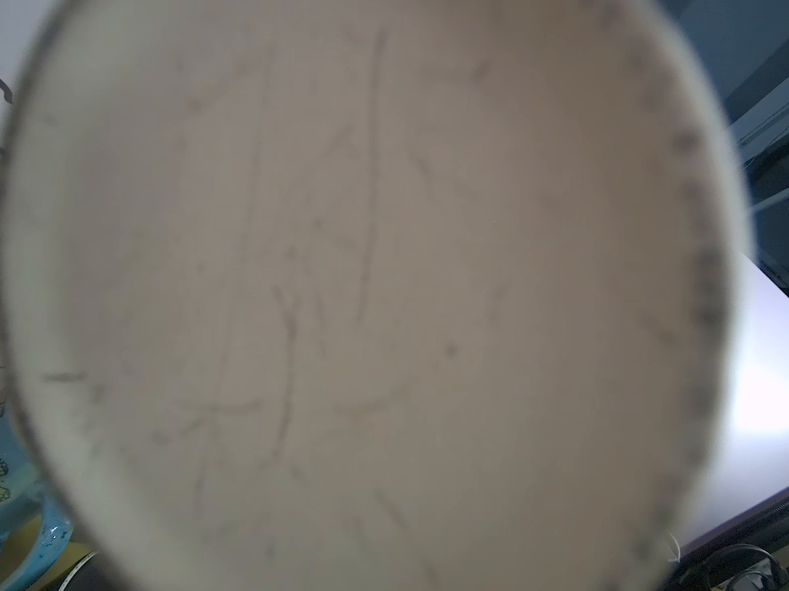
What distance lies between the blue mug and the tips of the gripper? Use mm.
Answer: 274
